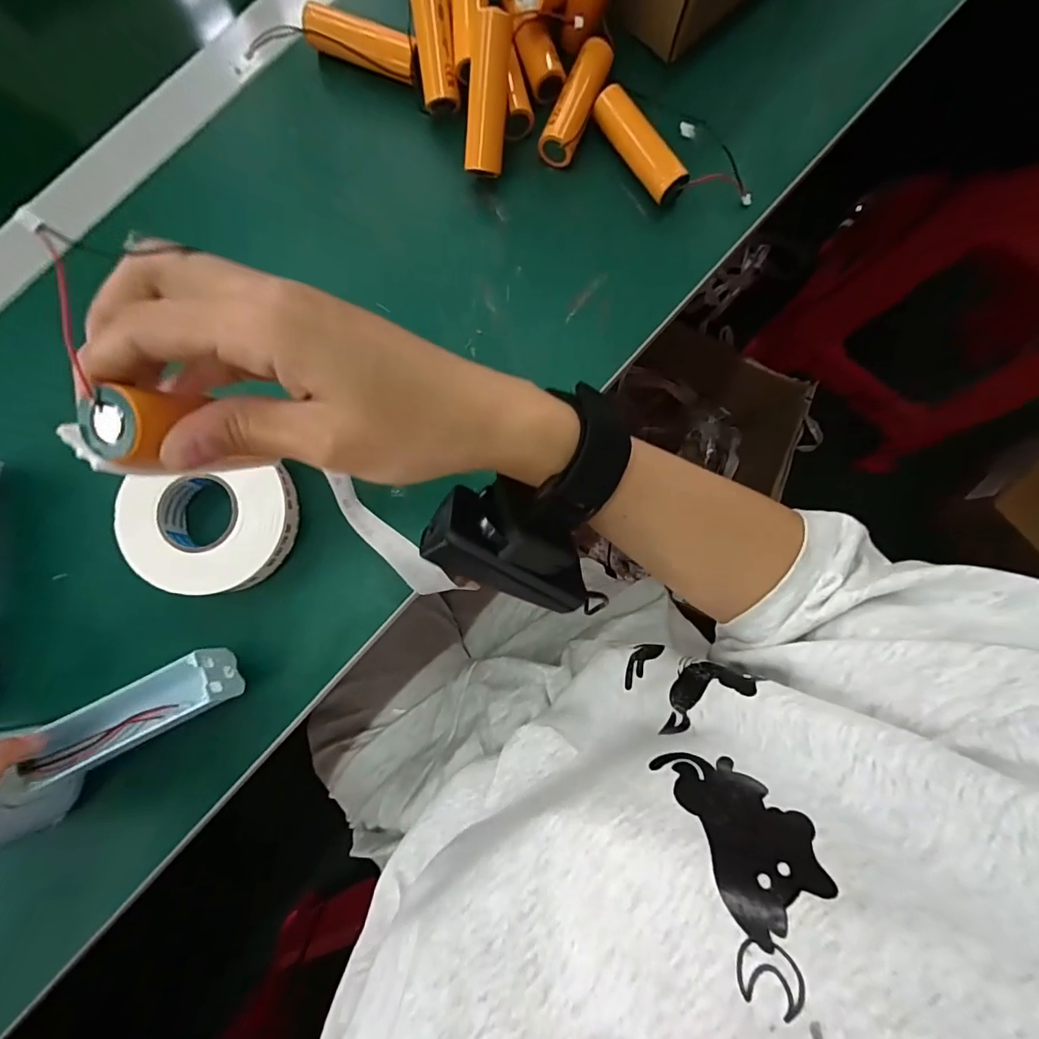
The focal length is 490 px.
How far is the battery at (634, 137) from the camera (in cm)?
29.8
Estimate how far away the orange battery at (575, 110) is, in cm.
29.9
